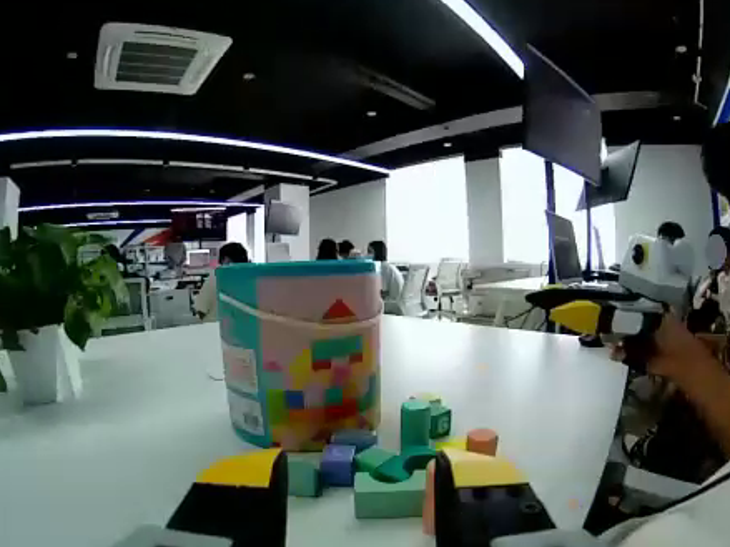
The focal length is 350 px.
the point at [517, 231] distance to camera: 4.59 m
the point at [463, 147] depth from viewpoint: 5.03 m
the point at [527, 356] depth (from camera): 0.67 m
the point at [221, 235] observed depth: 3.40 m
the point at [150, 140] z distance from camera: 3.90 m
